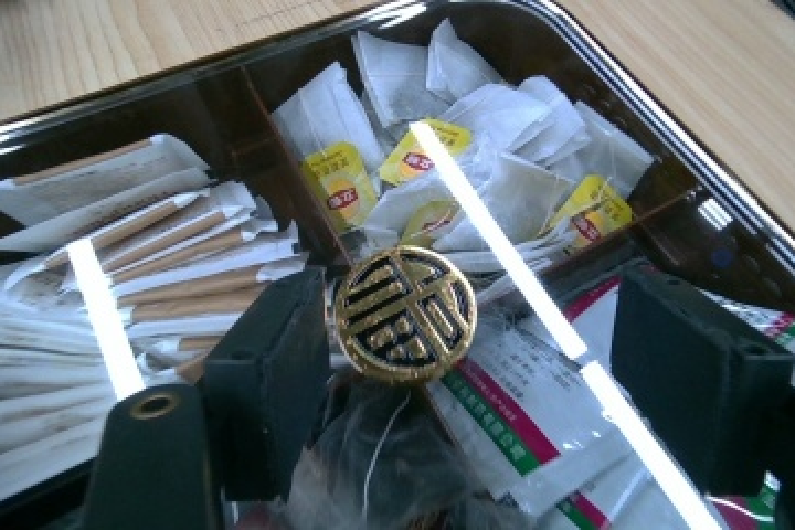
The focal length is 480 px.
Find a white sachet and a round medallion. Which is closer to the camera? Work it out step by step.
White sachet: pixel (460, 71), depth ≈ 20.4 cm
Round medallion: pixel (405, 301), depth ≈ 12.3 cm
Comparison: 12.3 < 20.4
Answer: round medallion
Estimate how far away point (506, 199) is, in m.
0.168
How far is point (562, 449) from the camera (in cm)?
13.4
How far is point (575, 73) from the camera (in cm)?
20.0
